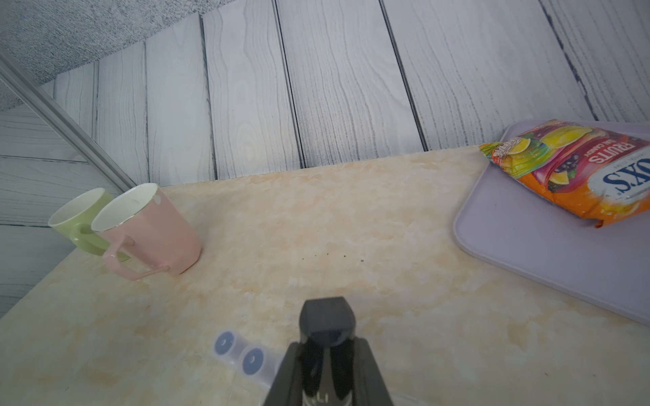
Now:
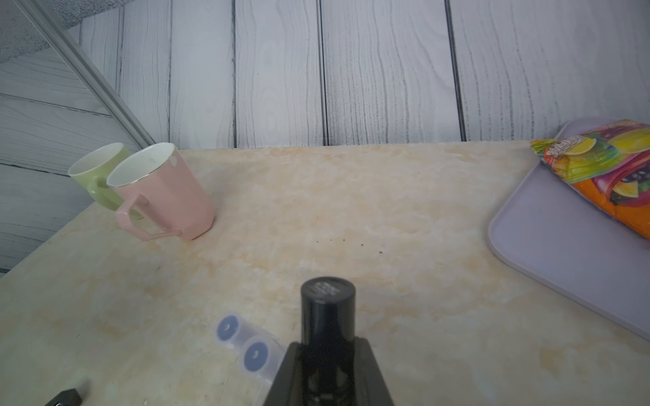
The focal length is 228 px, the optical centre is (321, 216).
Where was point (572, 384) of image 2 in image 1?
[536, 352]
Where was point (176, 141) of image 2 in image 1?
[157, 180]
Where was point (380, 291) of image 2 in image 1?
[364, 296]
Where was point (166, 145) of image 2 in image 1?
[149, 185]
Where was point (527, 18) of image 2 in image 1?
[459, 46]
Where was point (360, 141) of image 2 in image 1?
[334, 161]
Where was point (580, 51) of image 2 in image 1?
[505, 69]
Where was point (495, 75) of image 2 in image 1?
[442, 93]
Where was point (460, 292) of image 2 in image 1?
[435, 286]
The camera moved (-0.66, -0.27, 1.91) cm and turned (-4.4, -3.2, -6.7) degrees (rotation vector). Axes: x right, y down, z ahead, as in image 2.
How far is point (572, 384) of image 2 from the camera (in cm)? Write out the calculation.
Match in image 1: (536, 352)
Lens distortion: small, but non-square pixels can throw off triangulation
Depth: about 15.1 cm
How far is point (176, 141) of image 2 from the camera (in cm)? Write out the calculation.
Match in image 1: (157, 180)
Lens distortion: small
Corrected for the turn = (157, 180) rotated by (4.4, 3.2, 6.7) degrees = (179, 146)
Disparity in y = 146 - 141 = 5 px, too small to triangulate
Depth: about 55.0 cm
